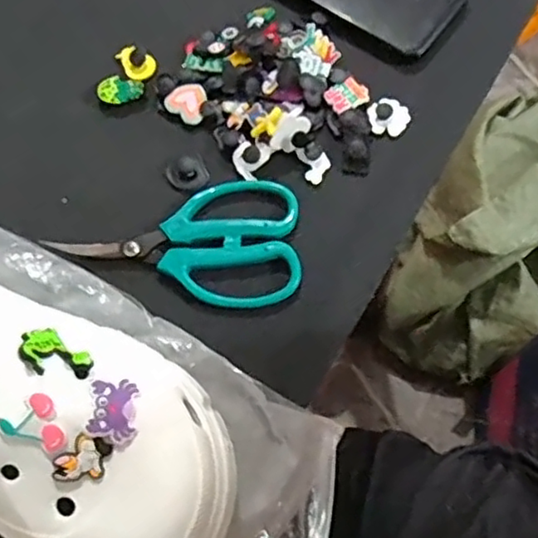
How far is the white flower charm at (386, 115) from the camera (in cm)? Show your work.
Edge pixels: (367, 118), (411, 118)
Physical size ≈ 2.9 cm
Size in pixels = 411 - 367 = 44 px
Focal length ≈ 640 px
Distance from the camera = focal length · physical size / size in pixels = 640 · 2.9 / 44 = 42.2 cm
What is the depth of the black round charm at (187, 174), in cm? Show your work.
Edge pixels: (164, 174), (209, 174)
Physical size ≈ 2.9 cm
Size in pixels = 209 - 164 = 45 px
Distance from the camera = focal length · physical size / size in pixels = 640 · 2.9 / 45 = 41.2 cm
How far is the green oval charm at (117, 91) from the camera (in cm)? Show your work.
Edge pixels: (95, 90), (145, 90)
Physical size ≈ 3.4 cm
Size in pixels = 145 - 95 = 50 px
Distance from the camera = focal length · physical size / size in pixels = 640 · 3.4 / 50 = 43.5 cm
